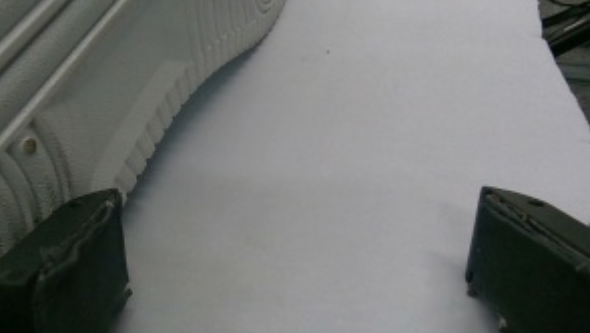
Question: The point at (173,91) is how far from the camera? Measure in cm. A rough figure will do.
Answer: Approx. 12 cm

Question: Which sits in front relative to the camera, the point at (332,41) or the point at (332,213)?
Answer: The point at (332,213)

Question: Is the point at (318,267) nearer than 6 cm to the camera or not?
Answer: No

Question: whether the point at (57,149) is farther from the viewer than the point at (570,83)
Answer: No

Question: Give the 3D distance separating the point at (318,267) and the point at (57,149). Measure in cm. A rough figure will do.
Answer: Approx. 6 cm

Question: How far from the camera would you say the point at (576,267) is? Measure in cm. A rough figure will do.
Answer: Approx. 7 cm

